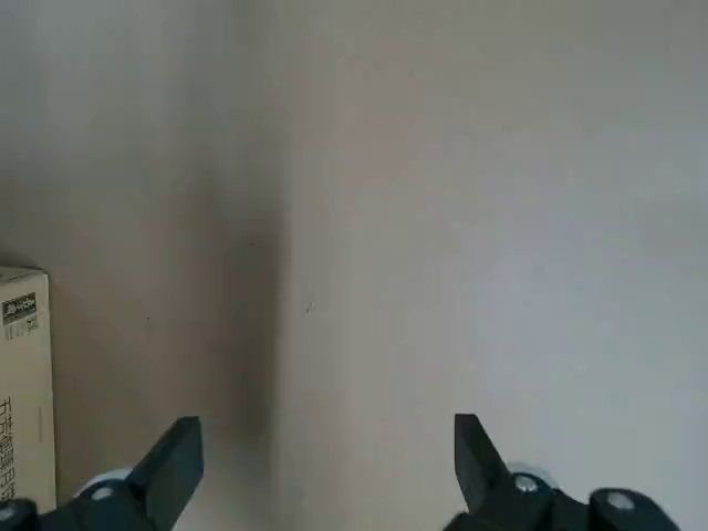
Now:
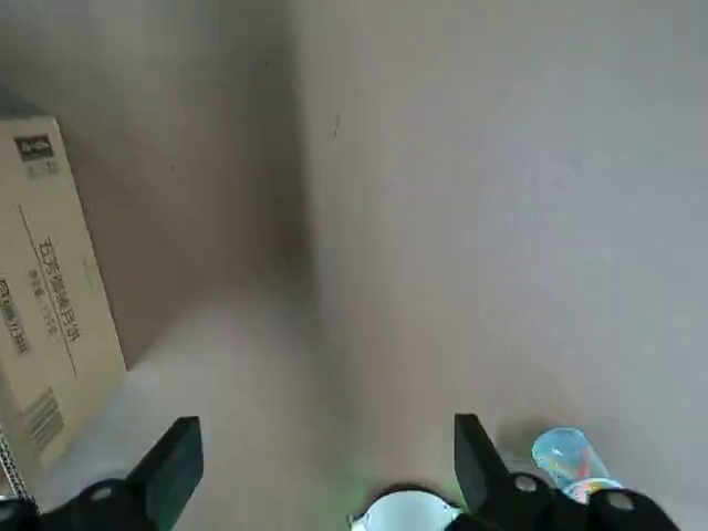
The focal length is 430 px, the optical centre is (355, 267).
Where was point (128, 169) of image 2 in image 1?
[107, 324]
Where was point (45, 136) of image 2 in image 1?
[33, 294]
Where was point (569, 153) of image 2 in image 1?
[520, 352]
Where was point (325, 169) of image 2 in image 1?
[296, 344]
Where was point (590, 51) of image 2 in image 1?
[539, 271]
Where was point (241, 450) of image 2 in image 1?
out of view
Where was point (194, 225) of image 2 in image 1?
[161, 381]
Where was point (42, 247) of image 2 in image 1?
[2, 406]
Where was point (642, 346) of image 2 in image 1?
out of view
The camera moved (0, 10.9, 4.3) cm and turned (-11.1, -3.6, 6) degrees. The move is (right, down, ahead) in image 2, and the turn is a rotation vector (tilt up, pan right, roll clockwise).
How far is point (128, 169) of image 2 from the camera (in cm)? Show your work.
Same point in image 1: (107, 324)
Lens distortion: small
Without the rotation = (107, 324) rotated by (11.1, 3.6, -6) degrees = (147, 263)
Parallax in y = 263 - 169 = 94 px
Pixels from centre = 263 - 267 = -4 px
Depth = (focal length · move down - pixels from centre · move ahead) / parallax = (430 · 10.9 - (-4) · 4.3) / 94 = (4687 - (-17.2)) / 94 = 4704.2 / 94 = 50.0 cm
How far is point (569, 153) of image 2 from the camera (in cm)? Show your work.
Same point in image 1: (520, 352)
Lens distortion: small
Without the rotation = (520, 352) rotated by (11.1, 3.6, -6) degrees = (553, 250)
Parallax in y = 250 - 153 = 97 px
Pixels from centre = 250 - 267 = -17 px
Depth = (focal length · move down - pixels from centre · move ahead) / parallax = (430 · 10.9 - (-17) · 4.3) / 97 = (4687 - (-73.1)) / 97 = 4760.1 / 97 = 49.1 cm
